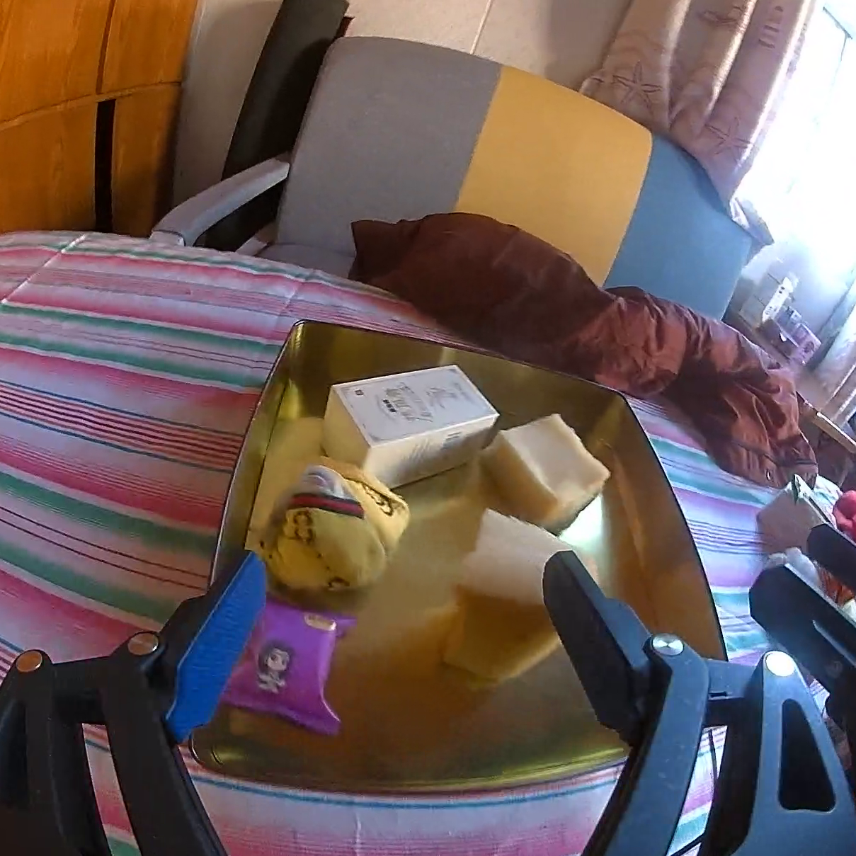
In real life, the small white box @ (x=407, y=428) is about 4.3 in long.
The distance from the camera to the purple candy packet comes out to 6.1 in.
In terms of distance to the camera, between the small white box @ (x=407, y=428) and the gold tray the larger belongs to the small white box.
